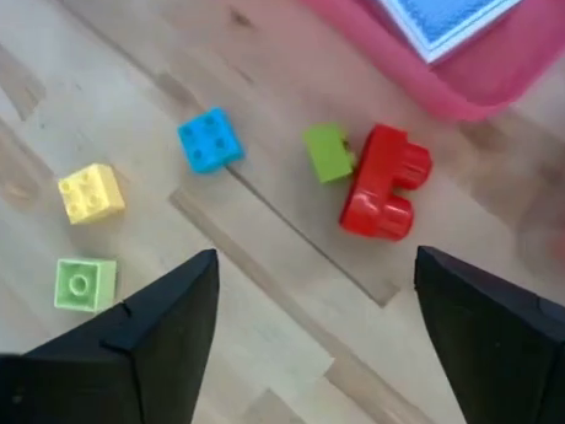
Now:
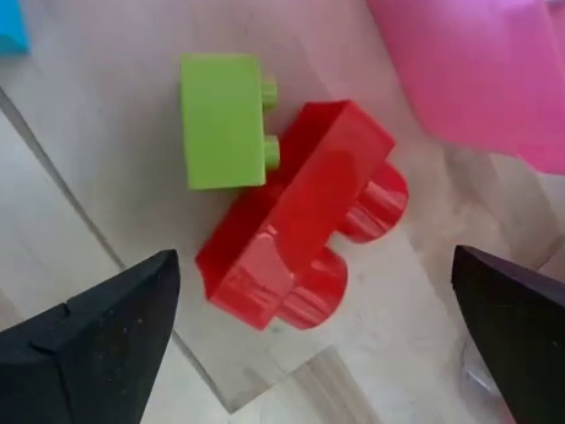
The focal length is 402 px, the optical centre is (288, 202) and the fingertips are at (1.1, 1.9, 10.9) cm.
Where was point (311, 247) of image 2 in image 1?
[382, 196]
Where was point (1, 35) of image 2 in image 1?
[236, 151]
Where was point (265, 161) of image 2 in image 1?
[349, 163]
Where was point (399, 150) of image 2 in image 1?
[430, 137]
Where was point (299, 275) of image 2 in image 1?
[382, 211]
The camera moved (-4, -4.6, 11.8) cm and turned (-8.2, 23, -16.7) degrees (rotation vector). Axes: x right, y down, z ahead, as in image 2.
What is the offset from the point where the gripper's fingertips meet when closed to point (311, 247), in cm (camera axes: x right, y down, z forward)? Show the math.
Match in image 1: (382, 196)
Lens distortion: small
With the camera's turn undone = (382, 196) rotated by (8.2, -23, 16.7) degrees = (227, 142)
Disparity in y = 142 − 247 = -105 px
Pixels from centre = 142 − 202 = -60 px
Depth = (focal length × move down − pixels from centre × move ahead) / disparity = (402 × (-4.6) − (-60) × 11.8) / (-105) = (-1849.2 − (-708)) / (-105) = -1141.2 / (-105) = 10.9 cm
Right of the camera = (x − centre x) × depth / focal length = (311 − 288) × 10.9 / 402 = 0.6 cm
Down from the camera = (y − centre y) × depth / focal length = (247 − 202) × 10.9 / 402 = 1.2 cm
Offset = (right, down, depth) − fingertips = (0.6, 1.2, 10.9) − (1.1, 1.9, 10.9) = (-0.5, -0.7, 0.0) cm
Between the fingers? yes
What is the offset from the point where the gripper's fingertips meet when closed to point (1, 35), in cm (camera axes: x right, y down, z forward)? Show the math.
Match in image 1: (236, 151)
Lens distortion: small
With the camera's turn undone = (236, 151) rotated by (8.2, -23, 16.7) degrees = (80, 38)
Disparity in x = 80 − 1 = 79 px
Pixels from centre = 80 − 288 = -208 px
Depth = (focal length × move right − pixels from centre × move ahead) / disparity = (402 × (-4) − (-208) × 11.8) / 79 = (-1608 − (-2454.4)) / 79 = 846.4 / 79 = 10.7 cm
Right of the camera ≈ -7.8 cm
Down from the camera ≈ -4.5 cm
Offset = (right, down, depth) − fingertips = (-7.8, -4.5, 10.7) − (1.1, 1.9, 10.9) = (-8.9, -6.4, -0.2) cm
Between the fingers? no
